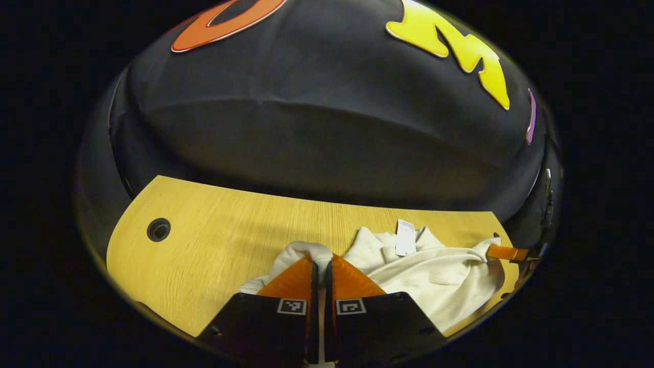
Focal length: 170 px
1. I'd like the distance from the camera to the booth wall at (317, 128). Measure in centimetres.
24.2 centimetres
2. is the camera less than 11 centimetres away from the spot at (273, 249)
no
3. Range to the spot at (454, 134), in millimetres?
231 millimetres
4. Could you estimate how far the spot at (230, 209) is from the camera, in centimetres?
26.0 centimetres
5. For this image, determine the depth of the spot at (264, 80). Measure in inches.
7.1 inches
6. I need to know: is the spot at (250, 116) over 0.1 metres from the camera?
yes
